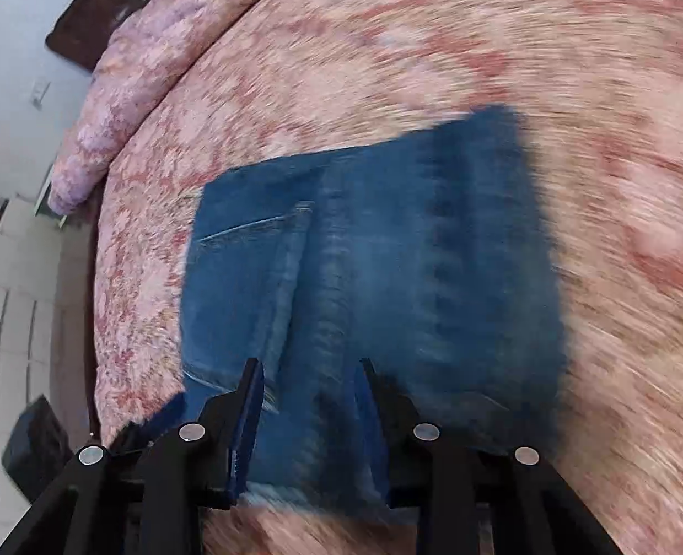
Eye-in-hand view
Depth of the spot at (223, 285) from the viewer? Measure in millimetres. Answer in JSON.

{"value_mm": 229}

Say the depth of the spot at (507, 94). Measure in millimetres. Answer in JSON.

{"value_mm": 172}

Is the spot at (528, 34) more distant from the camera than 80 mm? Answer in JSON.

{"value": true}

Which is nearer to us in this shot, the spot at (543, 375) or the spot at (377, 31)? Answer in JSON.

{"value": "spot at (543, 375)"}

